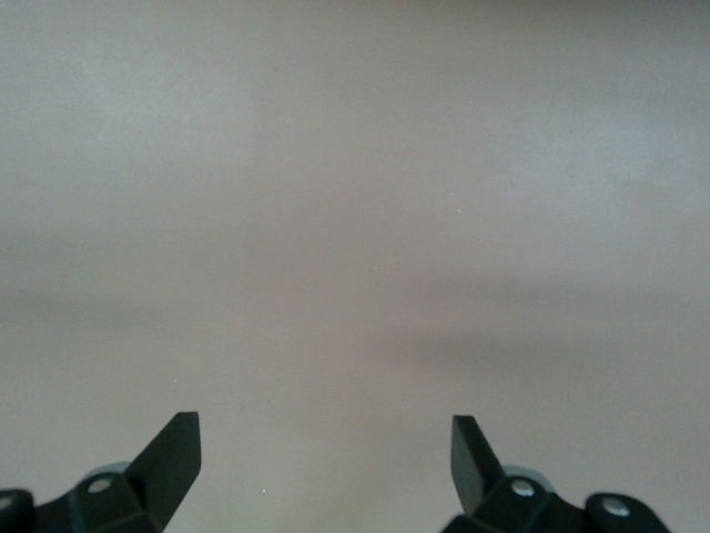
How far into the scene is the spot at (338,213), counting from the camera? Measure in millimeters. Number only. 536
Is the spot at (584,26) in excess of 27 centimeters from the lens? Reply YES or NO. YES
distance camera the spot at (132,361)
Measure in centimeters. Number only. 56.7
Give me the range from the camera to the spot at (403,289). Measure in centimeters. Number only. 56.1
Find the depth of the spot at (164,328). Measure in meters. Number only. 0.559
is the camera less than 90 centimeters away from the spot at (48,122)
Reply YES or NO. YES
